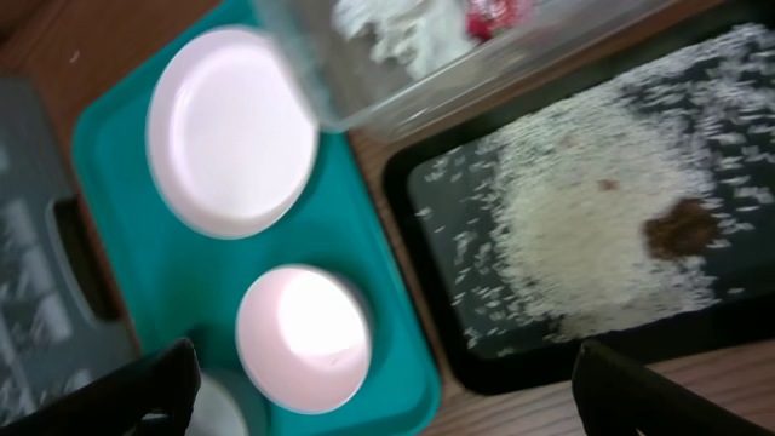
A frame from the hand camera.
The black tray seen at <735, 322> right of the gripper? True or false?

True

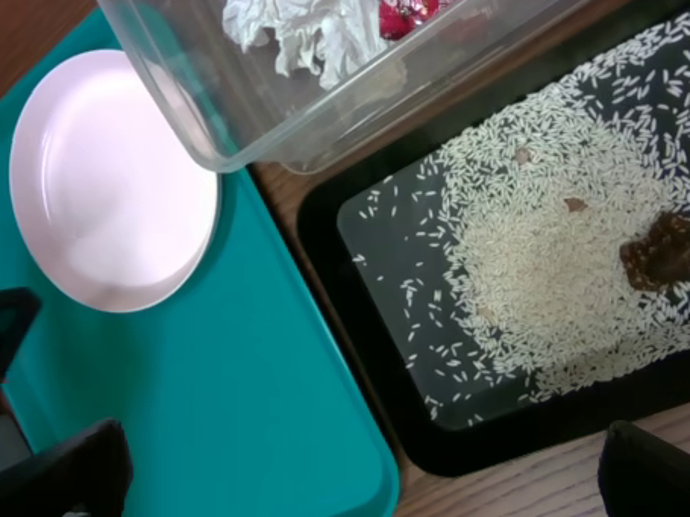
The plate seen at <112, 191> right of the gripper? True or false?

False

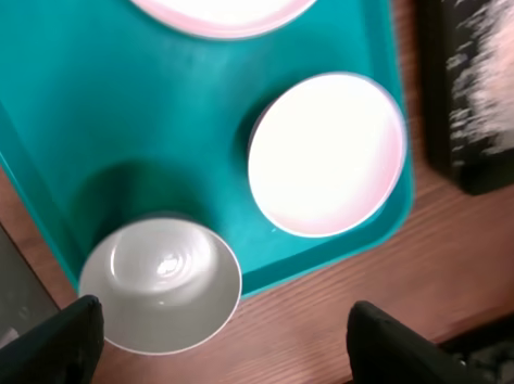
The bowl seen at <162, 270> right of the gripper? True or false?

False

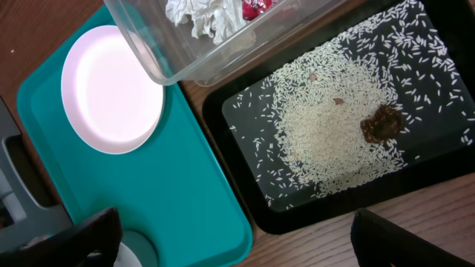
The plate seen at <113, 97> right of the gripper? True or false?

False

